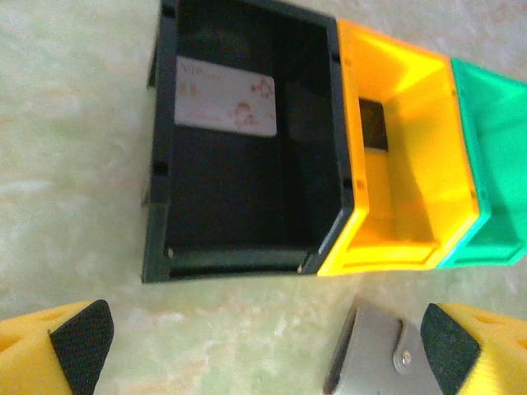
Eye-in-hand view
Q1. How far left or right, up or down, and forward or back must the fingertips move to reach the flat grey card holder at pixel (375, 354)? Answer in a sentence.
A1. That's 0.085 m to the right, 0.158 m down and 0.093 m forward.

